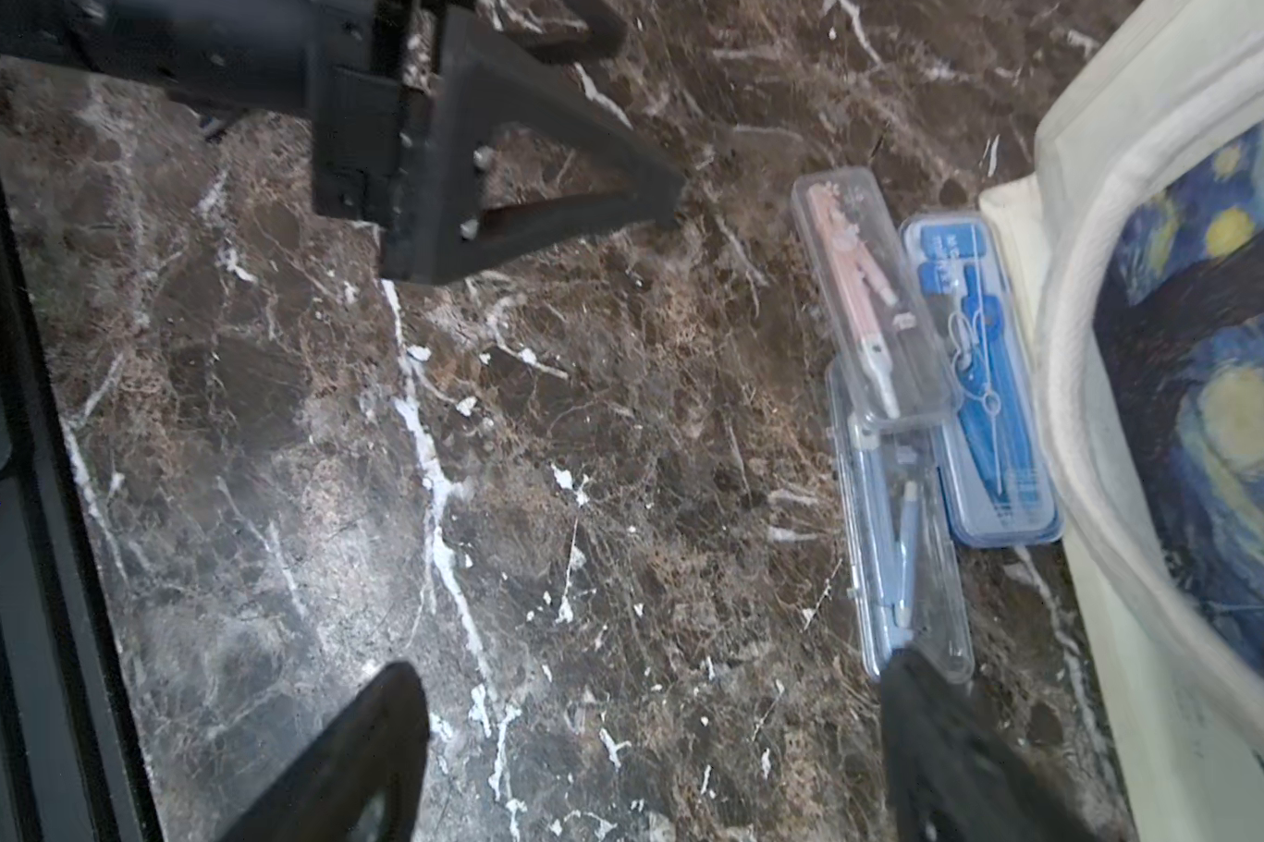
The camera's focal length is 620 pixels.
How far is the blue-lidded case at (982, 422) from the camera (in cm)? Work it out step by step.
Real span ≈ 15.8 cm
Opposite edges: (938, 211), (1008, 544)
Apparent span = sqrt((1008 - 938)^2 + (544 - 211)^2) = 340 px
Depth = focal length * real span / apparent span = 620 * 15.8 / 340 = 28.8 cm
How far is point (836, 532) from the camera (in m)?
0.297
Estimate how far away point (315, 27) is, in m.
0.141
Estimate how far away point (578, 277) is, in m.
0.341
